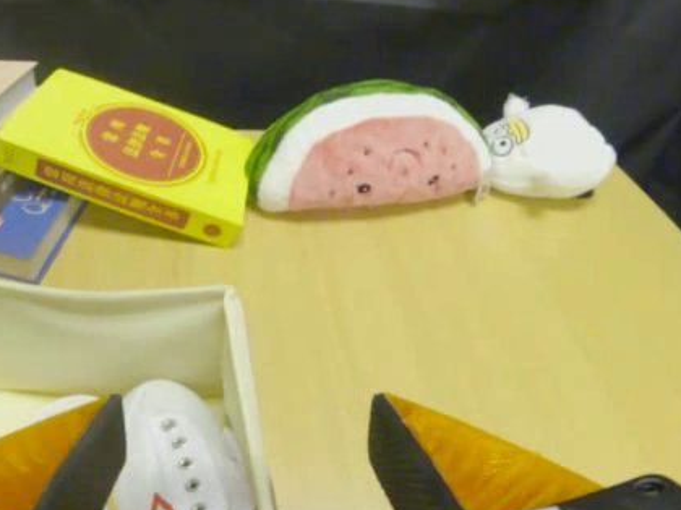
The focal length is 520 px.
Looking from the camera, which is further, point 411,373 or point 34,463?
point 411,373

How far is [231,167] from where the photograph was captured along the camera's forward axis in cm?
54.7

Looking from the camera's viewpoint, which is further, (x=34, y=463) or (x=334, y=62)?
(x=334, y=62)

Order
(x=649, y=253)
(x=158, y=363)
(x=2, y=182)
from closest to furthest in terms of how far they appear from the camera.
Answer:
(x=158, y=363) → (x=2, y=182) → (x=649, y=253)

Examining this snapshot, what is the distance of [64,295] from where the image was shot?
24.8 centimetres

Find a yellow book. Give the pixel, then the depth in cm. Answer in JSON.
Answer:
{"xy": [128, 156], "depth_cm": 47.6}

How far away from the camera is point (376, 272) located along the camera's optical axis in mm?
537

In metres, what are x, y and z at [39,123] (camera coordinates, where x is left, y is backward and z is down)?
(0.294, -0.436, -0.141)

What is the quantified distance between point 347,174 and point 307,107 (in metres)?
0.093

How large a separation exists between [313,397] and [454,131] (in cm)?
37.2

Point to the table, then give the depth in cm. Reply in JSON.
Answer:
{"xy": [540, 331], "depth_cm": 49.7}

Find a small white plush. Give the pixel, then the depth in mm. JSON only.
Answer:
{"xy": [552, 154], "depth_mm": 624}

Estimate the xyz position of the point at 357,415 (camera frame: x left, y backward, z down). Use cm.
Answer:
(-1.7, -40.0, 14.8)

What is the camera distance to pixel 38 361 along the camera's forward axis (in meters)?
0.290

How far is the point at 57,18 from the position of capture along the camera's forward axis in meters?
0.585

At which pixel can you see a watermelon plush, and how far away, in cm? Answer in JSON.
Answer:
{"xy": [365, 149], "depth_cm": 54.4}

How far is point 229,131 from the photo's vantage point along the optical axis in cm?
58.8

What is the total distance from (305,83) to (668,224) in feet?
2.064

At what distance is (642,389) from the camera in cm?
43.7

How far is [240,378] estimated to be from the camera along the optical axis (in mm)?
222

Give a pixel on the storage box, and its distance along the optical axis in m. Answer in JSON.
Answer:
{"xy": [55, 347], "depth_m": 0.279}

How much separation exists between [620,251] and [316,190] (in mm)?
409
